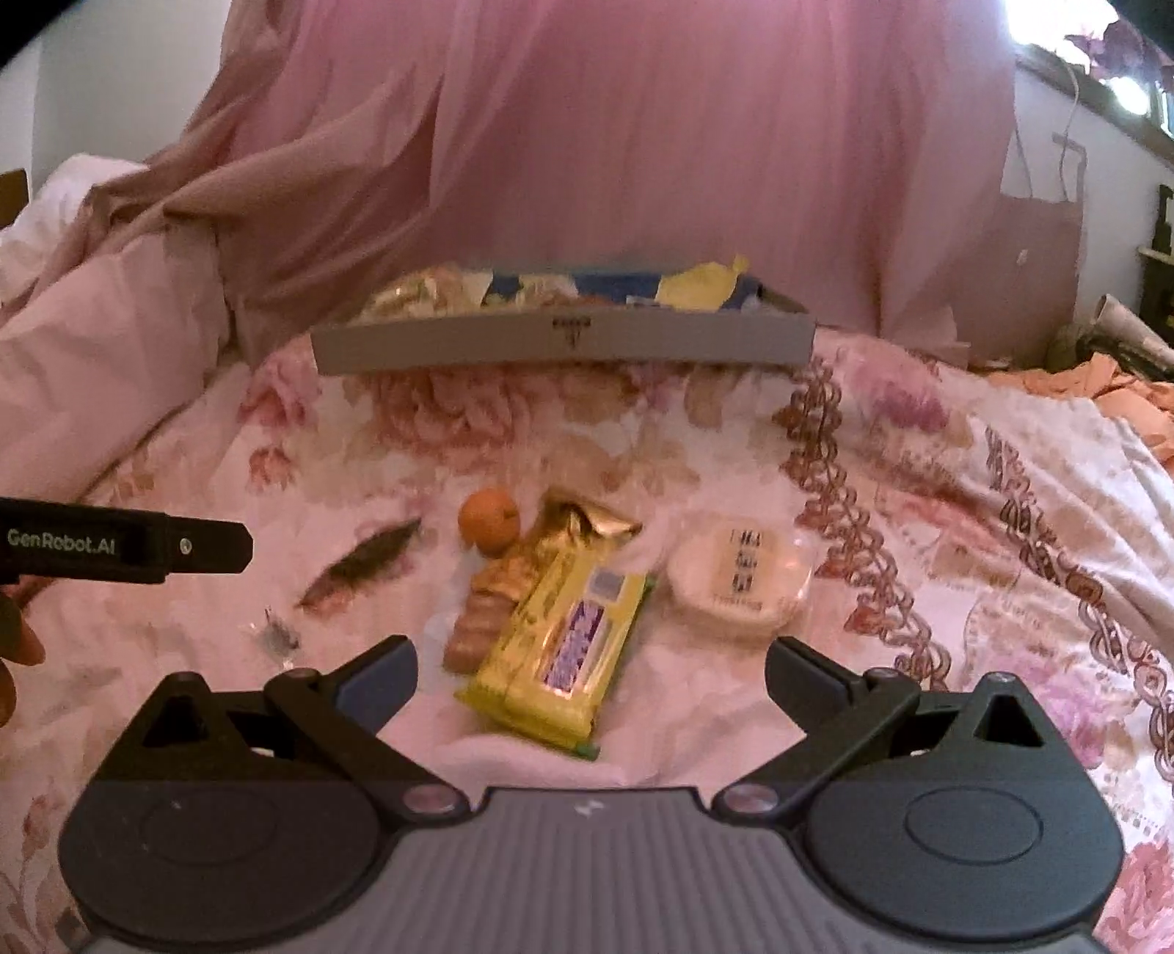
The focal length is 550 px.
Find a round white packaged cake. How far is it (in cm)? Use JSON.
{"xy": [739, 571], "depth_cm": 25.6}
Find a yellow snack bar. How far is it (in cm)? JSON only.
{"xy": [544, 680], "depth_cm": 20.5}
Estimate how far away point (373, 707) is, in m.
0.10
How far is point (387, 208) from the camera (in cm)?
47.9
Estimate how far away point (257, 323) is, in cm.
47.0
